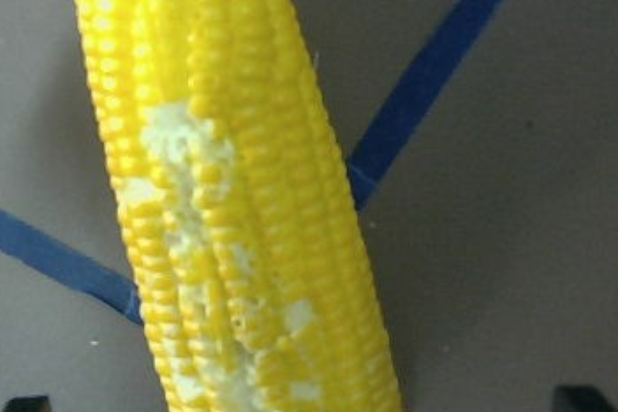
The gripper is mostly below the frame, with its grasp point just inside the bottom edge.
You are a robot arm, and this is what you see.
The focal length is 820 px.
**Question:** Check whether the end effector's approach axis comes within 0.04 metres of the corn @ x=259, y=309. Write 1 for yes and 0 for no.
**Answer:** 1

